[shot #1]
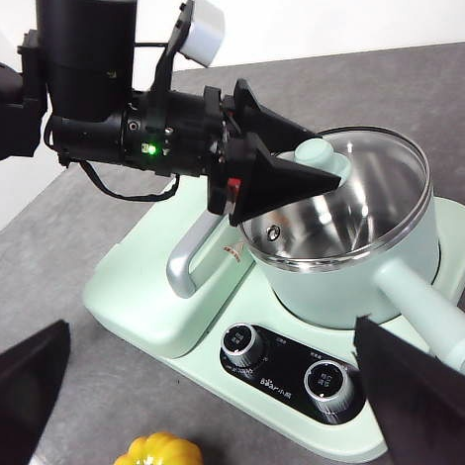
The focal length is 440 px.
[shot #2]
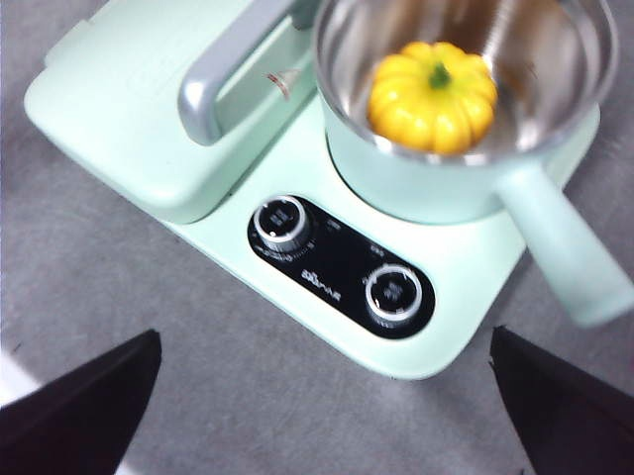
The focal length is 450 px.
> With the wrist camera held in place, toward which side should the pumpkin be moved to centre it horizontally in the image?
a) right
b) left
b)
